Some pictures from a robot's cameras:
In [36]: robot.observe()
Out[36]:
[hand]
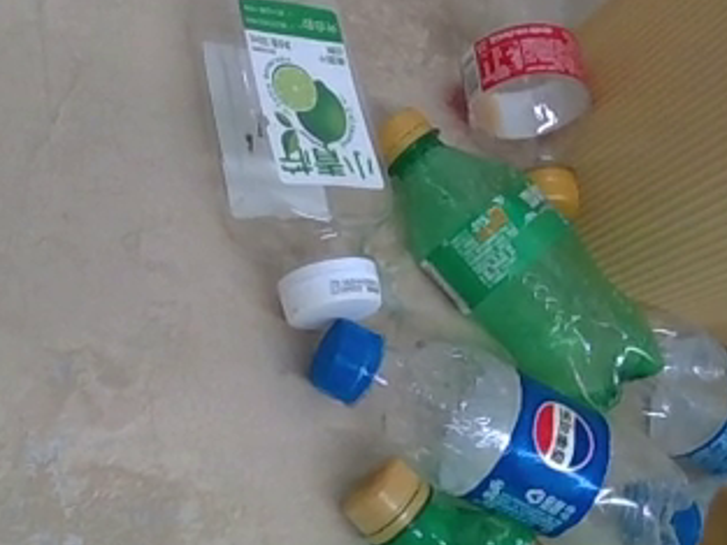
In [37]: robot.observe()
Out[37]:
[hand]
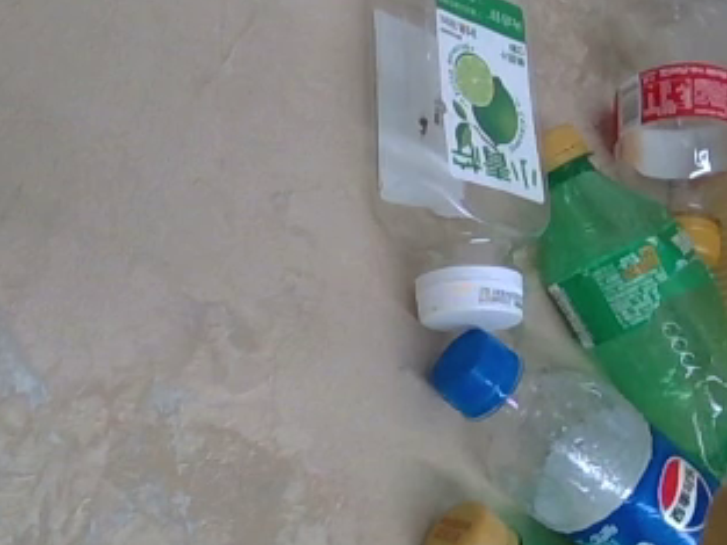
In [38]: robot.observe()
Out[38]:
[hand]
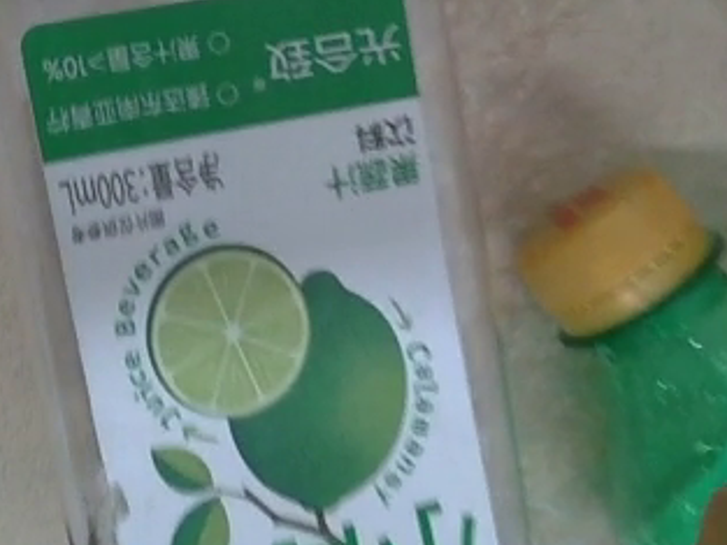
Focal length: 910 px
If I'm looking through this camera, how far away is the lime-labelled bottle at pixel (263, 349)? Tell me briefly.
It's roughly 12.2 cm from the lens.
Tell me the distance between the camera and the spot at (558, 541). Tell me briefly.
Roughly 18.8 cm.
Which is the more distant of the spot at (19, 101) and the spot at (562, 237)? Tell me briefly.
I'd go with the spot at (562, 237).
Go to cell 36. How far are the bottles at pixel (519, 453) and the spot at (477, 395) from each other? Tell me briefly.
Around 2.6 cm, point to point.
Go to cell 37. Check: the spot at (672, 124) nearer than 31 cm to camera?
no
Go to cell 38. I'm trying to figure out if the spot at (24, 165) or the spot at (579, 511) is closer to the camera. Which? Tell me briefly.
That would be the spot at (24, 165).
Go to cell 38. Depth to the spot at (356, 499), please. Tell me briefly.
12.8 cm or so.
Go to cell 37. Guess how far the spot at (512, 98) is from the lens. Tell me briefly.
Approximately 38.4 cm.
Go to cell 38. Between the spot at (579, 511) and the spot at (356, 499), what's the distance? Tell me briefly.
Best guess: 7.6 cm.
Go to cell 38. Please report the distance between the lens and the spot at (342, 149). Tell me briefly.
12.3 cm.
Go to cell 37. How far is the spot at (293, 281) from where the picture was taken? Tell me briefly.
Looks like 33.9 cm.
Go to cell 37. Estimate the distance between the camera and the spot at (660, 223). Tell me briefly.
41.1 cm from the camera.
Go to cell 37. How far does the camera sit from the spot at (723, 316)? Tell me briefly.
41.2 cm or so.
